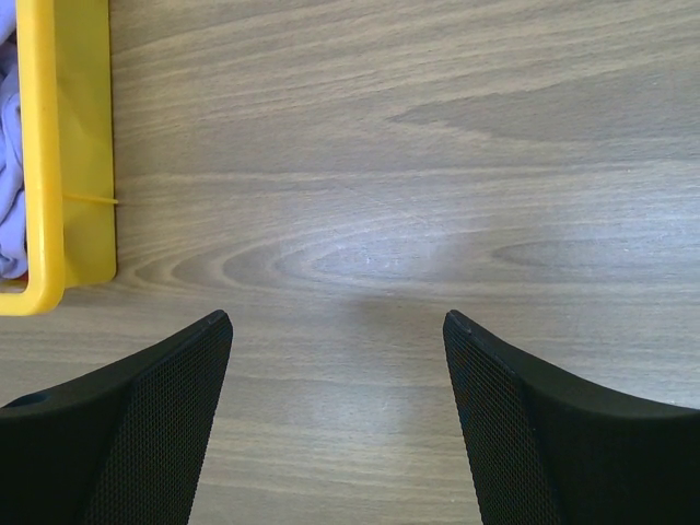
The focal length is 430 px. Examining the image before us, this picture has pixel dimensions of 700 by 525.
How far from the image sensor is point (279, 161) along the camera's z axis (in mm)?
244

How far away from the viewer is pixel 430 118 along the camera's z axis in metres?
0.221

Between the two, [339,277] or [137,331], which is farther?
[137,331]

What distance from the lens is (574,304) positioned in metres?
0.206

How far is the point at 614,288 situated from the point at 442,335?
0.084 meters

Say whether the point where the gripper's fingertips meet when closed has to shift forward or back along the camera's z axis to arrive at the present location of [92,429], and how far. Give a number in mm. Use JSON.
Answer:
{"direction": "back", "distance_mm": 76}

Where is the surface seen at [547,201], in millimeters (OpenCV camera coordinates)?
(95, -32, 208)

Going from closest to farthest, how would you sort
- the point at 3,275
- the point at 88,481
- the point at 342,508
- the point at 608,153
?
the point at 88,481, the point at 608,153, the point at 342,508, the point at 3,275

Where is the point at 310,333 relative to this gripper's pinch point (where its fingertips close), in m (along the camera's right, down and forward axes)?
(-0.018, 0.018, 0.092)

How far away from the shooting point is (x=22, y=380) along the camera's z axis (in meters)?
0.299

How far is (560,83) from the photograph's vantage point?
20.5cm

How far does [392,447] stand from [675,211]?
180 mm

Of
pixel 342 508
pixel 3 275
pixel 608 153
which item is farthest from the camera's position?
pixel 3 275

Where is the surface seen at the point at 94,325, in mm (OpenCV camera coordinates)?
(-171, 38, 281)

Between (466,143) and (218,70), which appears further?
(218,70)

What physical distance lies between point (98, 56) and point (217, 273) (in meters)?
0.152

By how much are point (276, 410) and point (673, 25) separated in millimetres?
276

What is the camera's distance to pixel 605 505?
0.060 metres

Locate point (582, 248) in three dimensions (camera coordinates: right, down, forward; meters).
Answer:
(0.110, -0.009, 0.204)

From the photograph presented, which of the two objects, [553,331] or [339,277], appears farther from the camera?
[339,277]

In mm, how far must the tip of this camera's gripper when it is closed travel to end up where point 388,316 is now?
85

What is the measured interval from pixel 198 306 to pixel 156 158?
0.096 m

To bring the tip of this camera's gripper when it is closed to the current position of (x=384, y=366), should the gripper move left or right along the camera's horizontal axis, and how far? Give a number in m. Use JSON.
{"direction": "right", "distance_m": 0.023}

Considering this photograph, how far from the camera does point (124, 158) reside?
0.891 ft

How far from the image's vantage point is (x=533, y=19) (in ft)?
0.681

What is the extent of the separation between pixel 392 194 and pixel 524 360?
0.473 ft

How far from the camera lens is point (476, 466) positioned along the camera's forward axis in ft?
0.378
